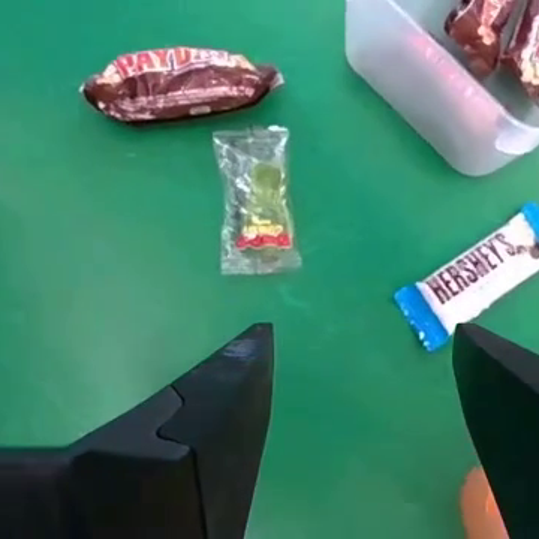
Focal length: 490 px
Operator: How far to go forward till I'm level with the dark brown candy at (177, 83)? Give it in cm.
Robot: Roughly 15.3 centimetres.
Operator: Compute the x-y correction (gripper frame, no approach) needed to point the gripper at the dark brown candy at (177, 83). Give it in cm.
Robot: Go 8.4 centimetres left and 5.7 centimetres up.
